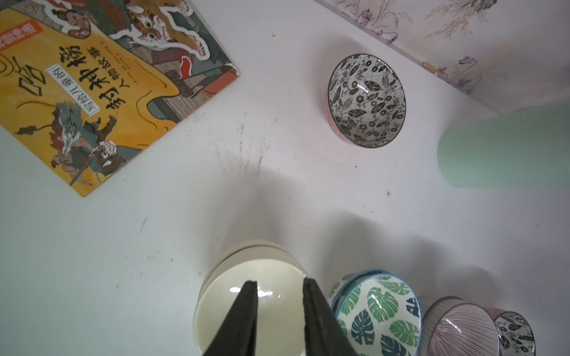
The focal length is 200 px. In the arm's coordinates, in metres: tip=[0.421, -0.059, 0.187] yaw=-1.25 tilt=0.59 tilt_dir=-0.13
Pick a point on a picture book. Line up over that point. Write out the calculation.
Picture book: at (92, 86)
Going straight down, the gripper lands at: (244, 224)
Gap right in the image ≈ -0.168 m
Gap up in the image ≈ 0.152 m
Image right, in the arm's axes = (cos(yaw), sin(yaw)) = (cos(-1.25), sin(-1.25)) = (0.315, -0.949)
Image up, in the arm's axes = (-sin(yaw), cos(yaw)) = (0.949, 0.315)
Move = gap right × image right + gap up × image up = -0.168 × (0.315, -0.949) + 0.152 × (0.949, 0.315) = (0.091, 0.207) m
Goal = tip + move = (0.421, -0.059) + (0.091, 0.207) = (0.512, 0.148) m
Length of the move = √(0.091² + 0.207²) = 0.226 m
Already lined up (within 0.02 m)? 0.226 ≥ 0.02, so no
